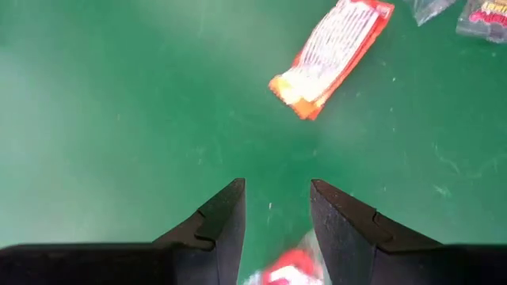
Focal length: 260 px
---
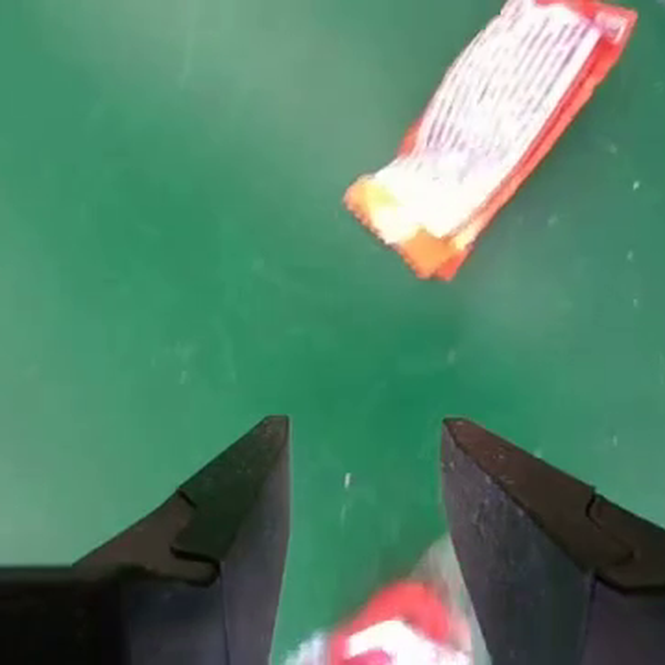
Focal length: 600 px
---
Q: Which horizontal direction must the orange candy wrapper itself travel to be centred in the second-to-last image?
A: Left.
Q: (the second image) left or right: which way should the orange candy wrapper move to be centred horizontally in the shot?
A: Left.
